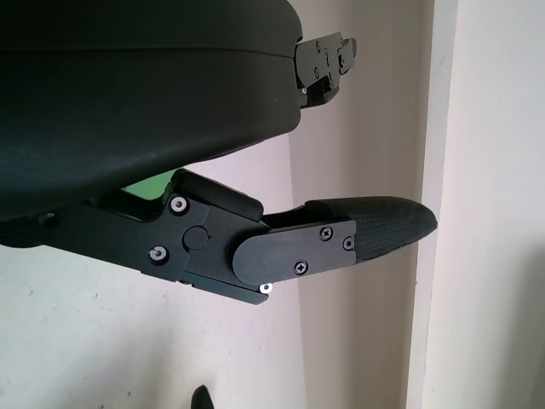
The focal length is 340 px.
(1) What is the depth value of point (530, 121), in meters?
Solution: 0.407 m
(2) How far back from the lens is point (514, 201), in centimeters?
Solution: 44.1 cm
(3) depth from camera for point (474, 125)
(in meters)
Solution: 0.425 m
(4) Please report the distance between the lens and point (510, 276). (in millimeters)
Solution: 479 mm
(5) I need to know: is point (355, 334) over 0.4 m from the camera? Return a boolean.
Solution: true
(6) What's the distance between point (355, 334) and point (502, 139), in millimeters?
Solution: 382 mm
